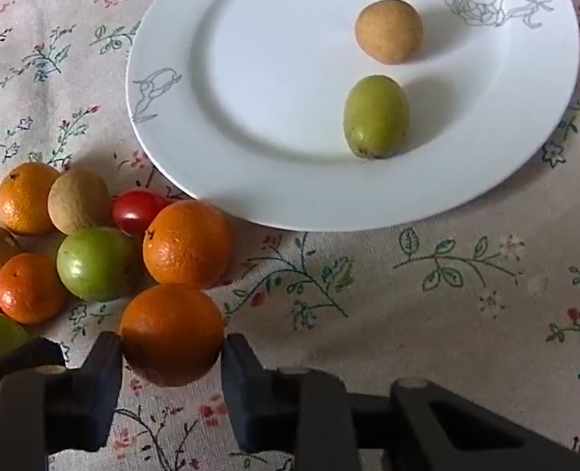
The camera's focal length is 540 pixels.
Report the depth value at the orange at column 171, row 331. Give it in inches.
roughly 5.3 inches
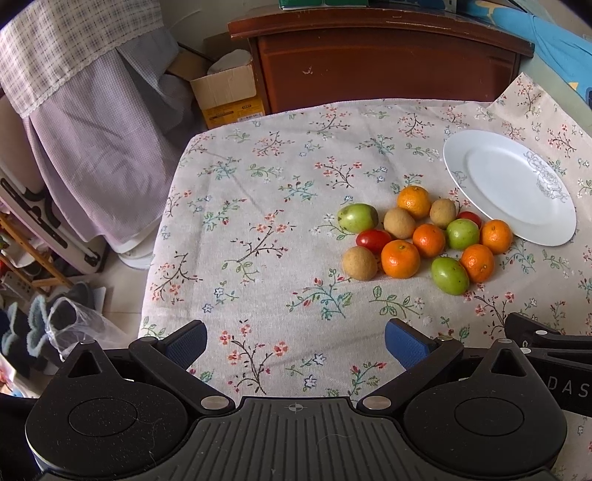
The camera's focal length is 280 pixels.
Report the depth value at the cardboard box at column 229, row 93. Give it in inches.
roughly 18.2 inches
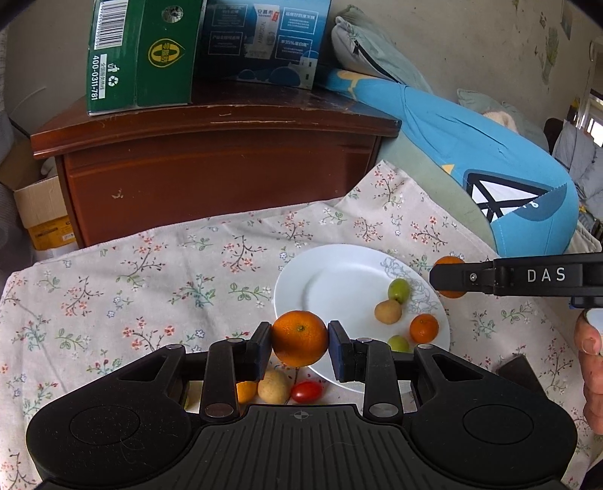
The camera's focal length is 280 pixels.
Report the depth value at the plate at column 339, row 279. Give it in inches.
roughly 13.2 inches
